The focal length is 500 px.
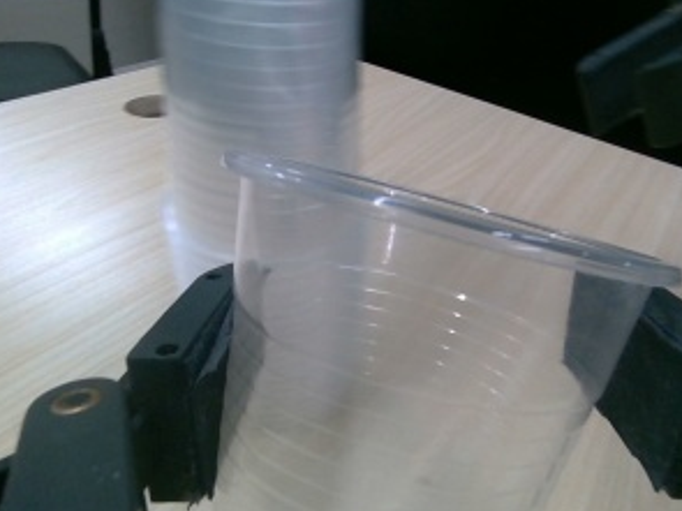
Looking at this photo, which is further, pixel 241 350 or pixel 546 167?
pixel 546 167

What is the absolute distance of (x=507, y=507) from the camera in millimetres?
70

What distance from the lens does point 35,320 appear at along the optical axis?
0.247 m

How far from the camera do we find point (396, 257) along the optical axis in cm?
6.0

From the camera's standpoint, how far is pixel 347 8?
132 mm

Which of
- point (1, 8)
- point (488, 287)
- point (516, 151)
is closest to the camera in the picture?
point (488, 287)

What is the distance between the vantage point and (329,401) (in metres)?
0.066

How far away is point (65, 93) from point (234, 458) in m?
0.473

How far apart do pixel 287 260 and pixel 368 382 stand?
0.062 ft

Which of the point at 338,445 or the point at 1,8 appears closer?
the point at 338,445

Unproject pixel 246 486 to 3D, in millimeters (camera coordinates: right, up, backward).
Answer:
(-14, -35, -75)

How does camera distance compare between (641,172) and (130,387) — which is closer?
(130,387)

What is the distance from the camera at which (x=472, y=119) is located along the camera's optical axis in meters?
0.483

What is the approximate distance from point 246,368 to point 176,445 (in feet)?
0.046

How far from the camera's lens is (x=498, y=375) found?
63mm

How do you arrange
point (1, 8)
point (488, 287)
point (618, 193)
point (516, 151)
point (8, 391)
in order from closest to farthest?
1. point (488, 287)
2. point (8, 391)
3. point (618, 193)
4. point (516, 151)
5. point (1, 8)

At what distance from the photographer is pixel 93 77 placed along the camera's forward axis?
3.662 ft

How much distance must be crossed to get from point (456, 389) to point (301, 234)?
0.028 metres

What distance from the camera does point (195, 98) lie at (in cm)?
13.4

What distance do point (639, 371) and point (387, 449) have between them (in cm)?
4.3

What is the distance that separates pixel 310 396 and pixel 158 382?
0.021 meters

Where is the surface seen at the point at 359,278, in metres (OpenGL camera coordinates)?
(0.002, -0.003, -0.062)

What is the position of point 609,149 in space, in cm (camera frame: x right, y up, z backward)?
(24.9, 9.9, -45.3)
